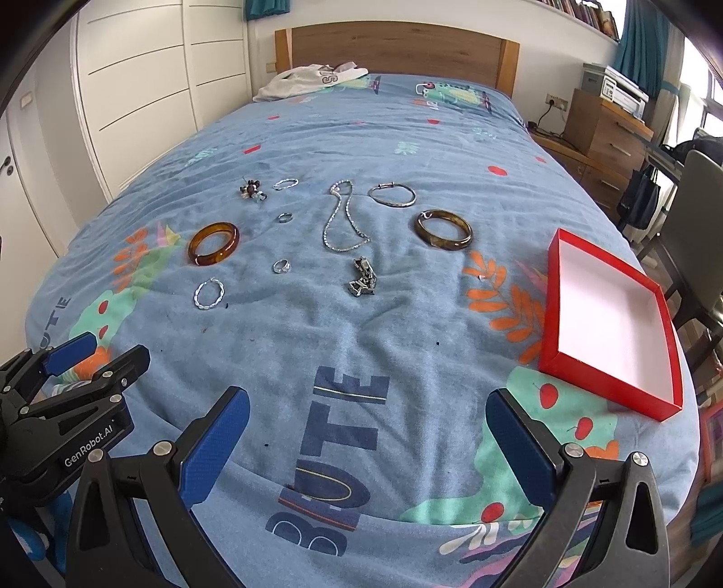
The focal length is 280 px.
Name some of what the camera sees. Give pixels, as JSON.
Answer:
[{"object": "grey chair", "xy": [696, 217]}, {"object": "silver chain", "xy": [342, 217]}, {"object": "twisted silver hoop", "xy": [209, 293]}, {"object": "amber bangle", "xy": [213, 243]}, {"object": "dark brown bangle", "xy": [444, 229]}, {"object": "thin silver bangle", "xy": [392, 196]}]

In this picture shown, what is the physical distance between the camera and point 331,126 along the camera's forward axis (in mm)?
633

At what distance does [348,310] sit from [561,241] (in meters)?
0.299

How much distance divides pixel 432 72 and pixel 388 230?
165.2 centimetres

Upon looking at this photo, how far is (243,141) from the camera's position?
1.934 ft

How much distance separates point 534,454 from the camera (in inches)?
2.54

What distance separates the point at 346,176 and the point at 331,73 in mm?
1239

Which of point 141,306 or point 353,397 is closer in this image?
point 353,397

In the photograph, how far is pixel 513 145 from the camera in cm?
66.4

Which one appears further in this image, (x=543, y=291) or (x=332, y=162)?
(x=332, y=162)

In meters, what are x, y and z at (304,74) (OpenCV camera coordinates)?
(-0.345, -1.269, 1.089)

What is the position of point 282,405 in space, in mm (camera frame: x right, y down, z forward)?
(-69, 78, 209)

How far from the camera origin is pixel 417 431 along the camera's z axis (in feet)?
0.641

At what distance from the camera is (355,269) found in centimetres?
29.1

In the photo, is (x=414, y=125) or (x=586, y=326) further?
(x=414, y=125)

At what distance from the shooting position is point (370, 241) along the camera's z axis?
0.318 m

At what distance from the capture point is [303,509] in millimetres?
163
